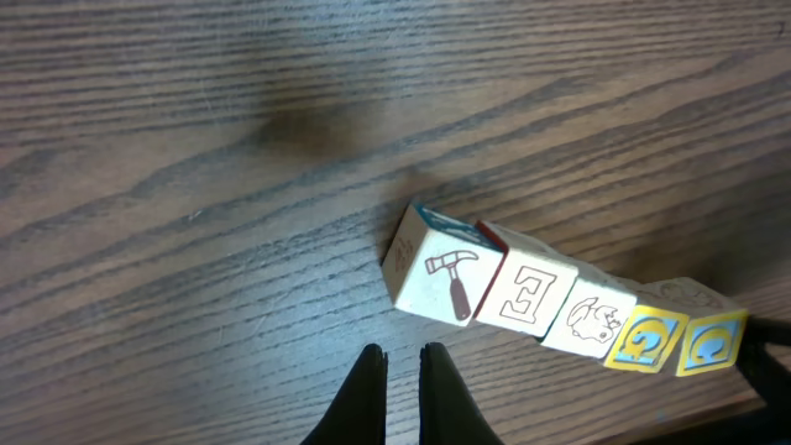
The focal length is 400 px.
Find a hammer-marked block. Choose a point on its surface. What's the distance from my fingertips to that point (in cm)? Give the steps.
Where the fingertips would meet: pixel (392, 365), depth ≈ 9.5 cm
Hammer-marked block: pixel (440, 263), depth ≈ 13.1 cm
Ahead = object depth - fingertip depth = 13.1 - 9.5 = 3.6 cm
Right of the fingertips ≈ 1.5 cm
Down from the fingertips ≈ -2.1 cm
Distance = √(ahead² + right² + down²) = √(3.6² + 1.5² + (-2.1)²) = 4.4 cm
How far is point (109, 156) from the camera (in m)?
0.129
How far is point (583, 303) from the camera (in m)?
0.147
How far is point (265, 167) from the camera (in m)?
0.140
